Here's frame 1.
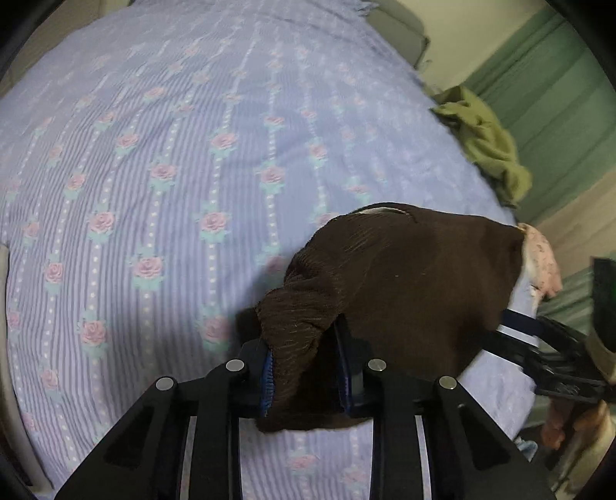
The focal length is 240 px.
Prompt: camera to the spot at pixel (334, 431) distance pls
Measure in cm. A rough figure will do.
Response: 16 centimeters

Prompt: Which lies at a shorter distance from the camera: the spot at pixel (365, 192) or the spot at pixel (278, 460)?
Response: The spot at pixel (278, 460)

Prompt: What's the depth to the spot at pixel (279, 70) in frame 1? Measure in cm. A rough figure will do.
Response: 29 centimeters

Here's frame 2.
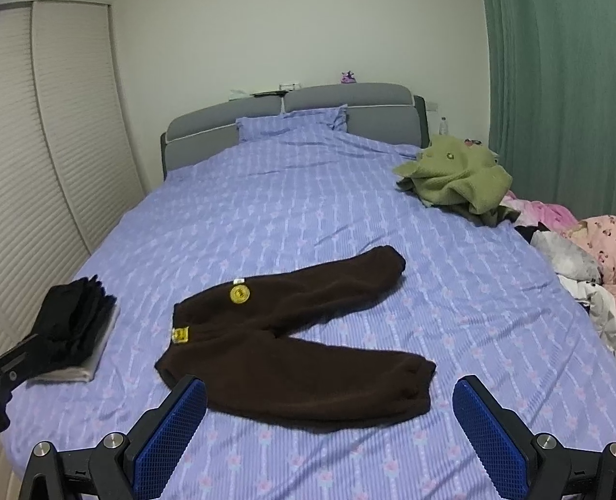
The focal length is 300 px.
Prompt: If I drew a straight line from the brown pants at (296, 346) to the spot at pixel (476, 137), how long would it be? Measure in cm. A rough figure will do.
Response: 238 centimeters

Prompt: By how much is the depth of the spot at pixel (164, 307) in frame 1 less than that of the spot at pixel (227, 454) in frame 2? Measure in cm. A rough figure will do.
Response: 25 centimeters

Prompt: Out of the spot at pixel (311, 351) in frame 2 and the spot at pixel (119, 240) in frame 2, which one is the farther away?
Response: The spot at pixel (119, 240) in frame 2

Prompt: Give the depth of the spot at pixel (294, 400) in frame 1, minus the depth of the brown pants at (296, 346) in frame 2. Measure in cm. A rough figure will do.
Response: -44 centimeters

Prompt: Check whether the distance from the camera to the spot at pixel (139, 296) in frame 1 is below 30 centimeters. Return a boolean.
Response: True

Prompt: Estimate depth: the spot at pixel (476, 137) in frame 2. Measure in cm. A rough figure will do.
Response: 209 centimeters

